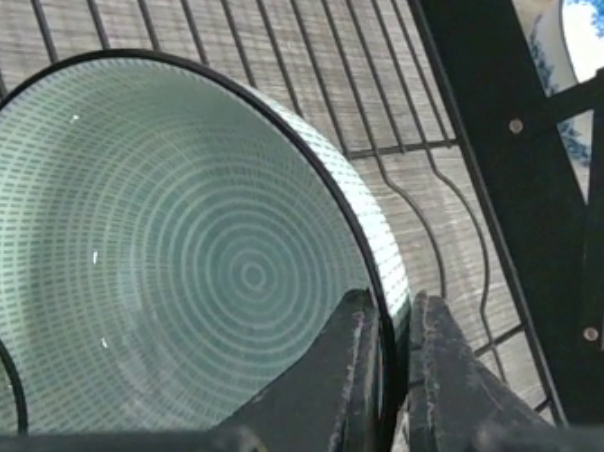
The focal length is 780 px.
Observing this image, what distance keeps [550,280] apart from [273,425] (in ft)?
0.842

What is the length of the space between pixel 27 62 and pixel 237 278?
10.5 cm

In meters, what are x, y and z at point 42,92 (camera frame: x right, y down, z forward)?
(-0.051, -0.027, 0.164)

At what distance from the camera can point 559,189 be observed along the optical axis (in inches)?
12.38

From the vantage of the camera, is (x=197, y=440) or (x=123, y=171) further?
(x=123, y=171)

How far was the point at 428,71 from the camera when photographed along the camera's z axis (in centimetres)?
38.5

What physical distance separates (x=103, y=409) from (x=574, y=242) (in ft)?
0.662

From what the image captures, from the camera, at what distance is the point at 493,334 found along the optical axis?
0.358 meters

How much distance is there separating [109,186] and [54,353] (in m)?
0.043

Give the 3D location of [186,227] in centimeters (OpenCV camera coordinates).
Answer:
(-2.6, 0.0, 18.3)

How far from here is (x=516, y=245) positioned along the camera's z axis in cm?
32.9

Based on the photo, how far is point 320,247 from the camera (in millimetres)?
165

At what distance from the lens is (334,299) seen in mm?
164

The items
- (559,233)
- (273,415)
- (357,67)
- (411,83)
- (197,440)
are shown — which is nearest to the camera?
(197,440)

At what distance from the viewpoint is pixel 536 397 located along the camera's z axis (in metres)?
0.368

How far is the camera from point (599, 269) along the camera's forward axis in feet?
0.989

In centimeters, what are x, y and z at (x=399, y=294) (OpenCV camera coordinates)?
(1.7, 1.2, 13.5)

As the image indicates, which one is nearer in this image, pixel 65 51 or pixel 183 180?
pixel 183 180

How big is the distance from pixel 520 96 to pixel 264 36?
111 mm

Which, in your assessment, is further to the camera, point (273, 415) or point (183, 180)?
point (183, 180)

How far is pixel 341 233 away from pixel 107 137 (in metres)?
0.056

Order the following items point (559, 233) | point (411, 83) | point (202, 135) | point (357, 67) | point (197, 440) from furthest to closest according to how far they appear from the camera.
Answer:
point (411, 83) > point (357, 67) > point (559, 233) > point (202, 135) > point (197, 440)

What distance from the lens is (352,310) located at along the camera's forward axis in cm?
12.8
